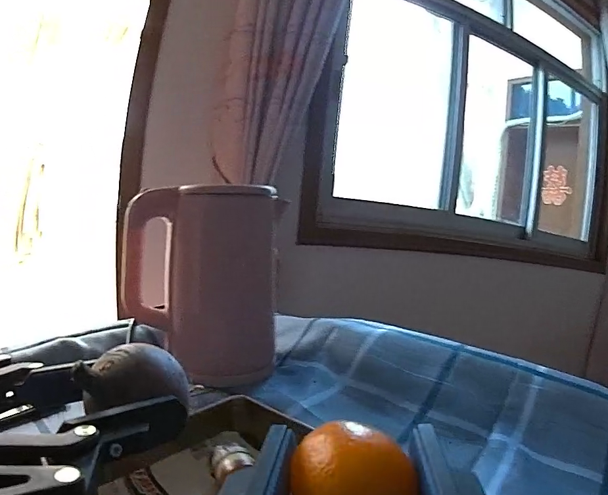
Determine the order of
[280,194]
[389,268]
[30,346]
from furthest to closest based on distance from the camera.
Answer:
[389,268] > [280,194] > [30,346]

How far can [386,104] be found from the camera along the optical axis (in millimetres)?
1419

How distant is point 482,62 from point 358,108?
0.703 m

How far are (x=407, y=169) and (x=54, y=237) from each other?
49.34 inches

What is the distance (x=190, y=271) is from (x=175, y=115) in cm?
80.7

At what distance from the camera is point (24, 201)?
3.449 feet

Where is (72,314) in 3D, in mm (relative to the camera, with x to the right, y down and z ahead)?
(-744, 172, 1123)

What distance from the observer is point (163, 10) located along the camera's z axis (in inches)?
39.98

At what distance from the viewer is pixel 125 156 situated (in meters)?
1.065

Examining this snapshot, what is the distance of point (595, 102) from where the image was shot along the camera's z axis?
1816 millimetres

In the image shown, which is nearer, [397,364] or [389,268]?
[397,364]

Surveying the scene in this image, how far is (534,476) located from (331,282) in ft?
3.507

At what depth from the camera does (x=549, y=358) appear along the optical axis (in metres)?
1.823

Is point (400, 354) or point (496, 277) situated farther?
point (496, 277)

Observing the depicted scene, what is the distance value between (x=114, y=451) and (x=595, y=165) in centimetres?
252.6

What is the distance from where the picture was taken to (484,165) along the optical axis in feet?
5.373

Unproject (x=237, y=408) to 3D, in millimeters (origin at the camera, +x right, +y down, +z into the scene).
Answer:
(-59, 134, 321)

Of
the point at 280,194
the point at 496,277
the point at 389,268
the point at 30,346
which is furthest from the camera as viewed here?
the point at 496,277

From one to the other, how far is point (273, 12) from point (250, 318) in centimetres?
96.6

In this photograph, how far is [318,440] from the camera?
9.8 centimetres

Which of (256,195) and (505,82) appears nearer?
(256,195)

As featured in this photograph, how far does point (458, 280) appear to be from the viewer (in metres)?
1.513

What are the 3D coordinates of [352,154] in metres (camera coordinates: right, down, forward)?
(0.164, -0.333, 1.395)
